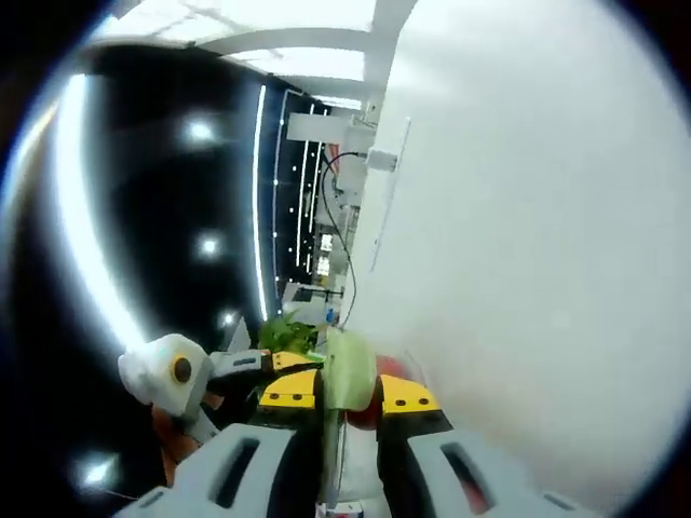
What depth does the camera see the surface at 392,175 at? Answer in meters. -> 0.388 meters
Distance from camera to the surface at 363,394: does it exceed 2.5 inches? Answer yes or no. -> yes
